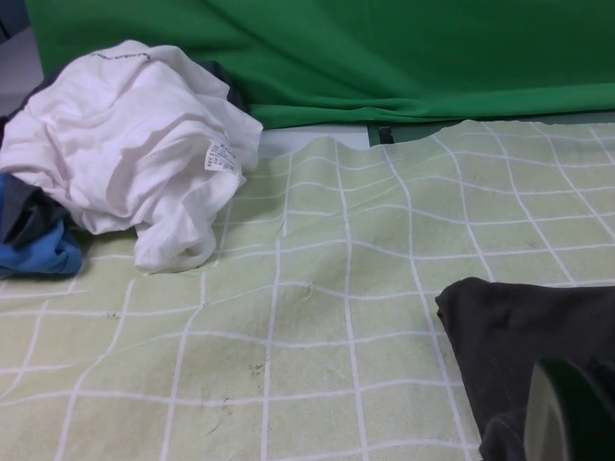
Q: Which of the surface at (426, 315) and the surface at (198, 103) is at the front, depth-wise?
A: surface at (426, 315)
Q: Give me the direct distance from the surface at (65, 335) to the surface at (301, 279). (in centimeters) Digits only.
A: 14.0
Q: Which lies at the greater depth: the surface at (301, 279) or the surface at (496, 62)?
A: surface at (496, 62)
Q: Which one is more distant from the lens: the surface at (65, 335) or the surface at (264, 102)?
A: surface at (264, 102)
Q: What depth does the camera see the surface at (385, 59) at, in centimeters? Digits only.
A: 61.5
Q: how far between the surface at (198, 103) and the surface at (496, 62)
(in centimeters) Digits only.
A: 30.9
